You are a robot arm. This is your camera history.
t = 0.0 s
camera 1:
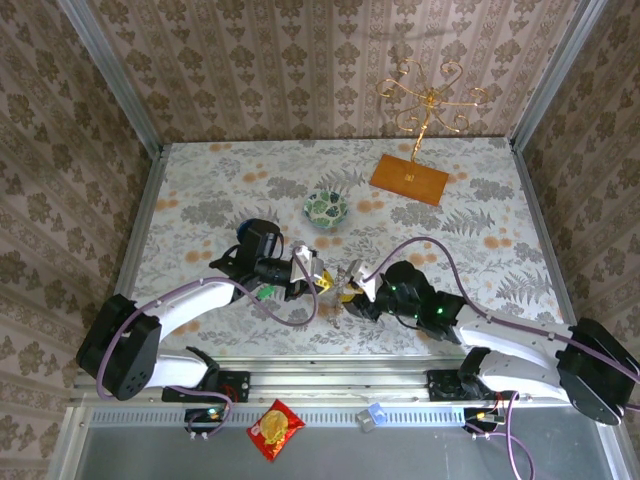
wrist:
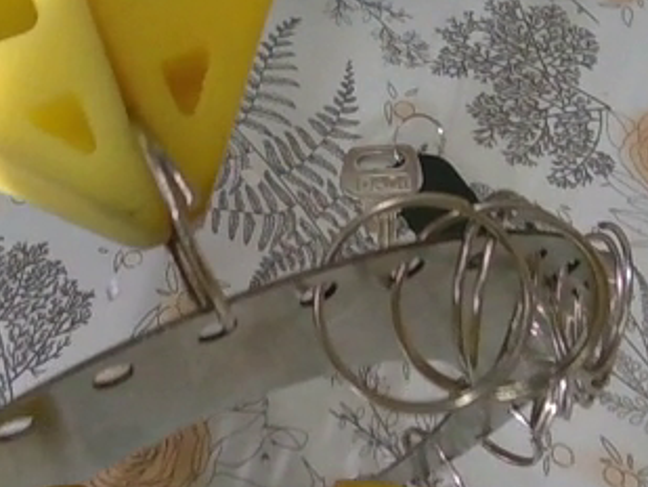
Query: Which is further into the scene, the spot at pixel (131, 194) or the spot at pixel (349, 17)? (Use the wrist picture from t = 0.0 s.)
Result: spot at pixel (349, 17)
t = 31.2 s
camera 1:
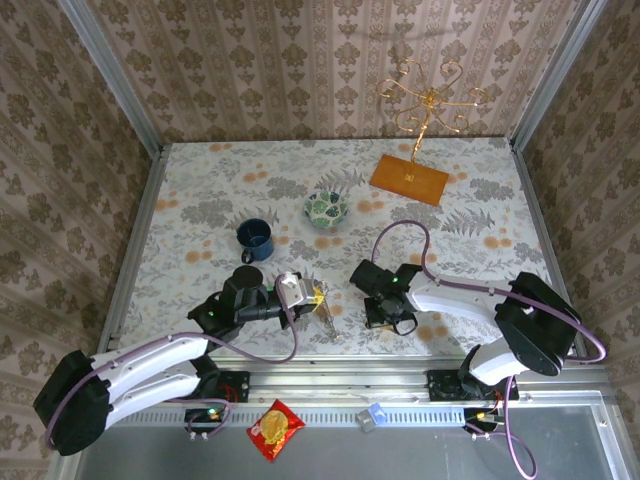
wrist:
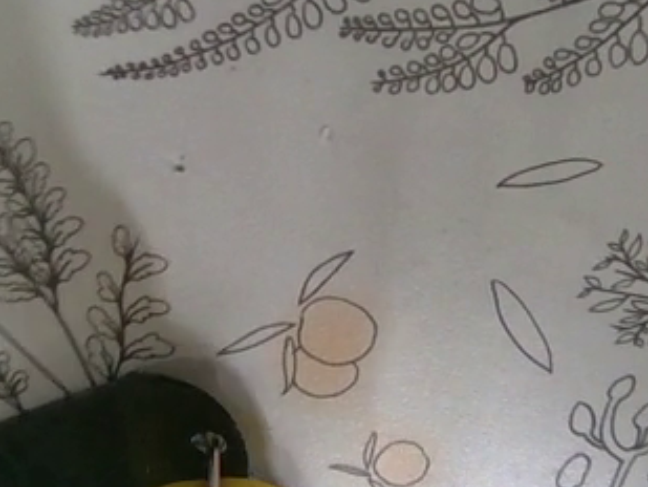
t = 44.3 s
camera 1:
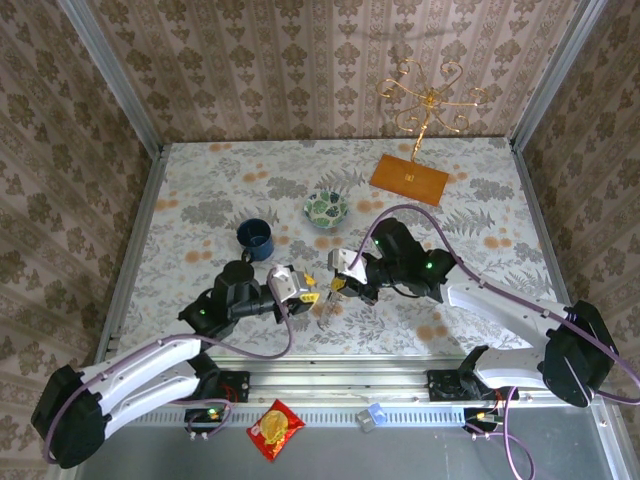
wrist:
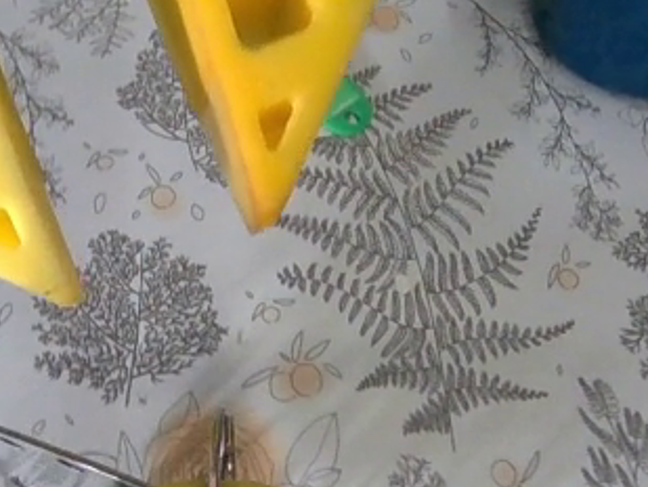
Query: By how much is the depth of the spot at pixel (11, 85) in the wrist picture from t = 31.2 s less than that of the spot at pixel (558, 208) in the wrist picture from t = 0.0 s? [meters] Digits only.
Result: 0.179
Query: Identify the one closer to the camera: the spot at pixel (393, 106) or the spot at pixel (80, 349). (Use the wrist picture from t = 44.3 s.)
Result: spot at pixel (80, 349)
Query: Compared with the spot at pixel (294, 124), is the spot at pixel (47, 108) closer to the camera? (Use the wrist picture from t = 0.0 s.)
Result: yes
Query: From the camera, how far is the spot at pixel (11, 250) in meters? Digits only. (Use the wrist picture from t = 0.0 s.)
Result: 0.241
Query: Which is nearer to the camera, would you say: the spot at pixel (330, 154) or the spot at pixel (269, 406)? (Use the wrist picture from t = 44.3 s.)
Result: spot at pixel (269, 406)
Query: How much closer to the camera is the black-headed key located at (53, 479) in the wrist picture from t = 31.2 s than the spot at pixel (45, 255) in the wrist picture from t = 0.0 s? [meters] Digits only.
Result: 0.144
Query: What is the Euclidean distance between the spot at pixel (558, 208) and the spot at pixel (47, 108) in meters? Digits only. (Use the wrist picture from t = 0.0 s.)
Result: 0.214
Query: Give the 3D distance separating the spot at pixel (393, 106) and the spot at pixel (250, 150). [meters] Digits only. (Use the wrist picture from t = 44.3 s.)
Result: 0.225
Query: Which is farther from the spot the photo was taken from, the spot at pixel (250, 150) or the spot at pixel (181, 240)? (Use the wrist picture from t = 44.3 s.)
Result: spot at pixel (181, 240)
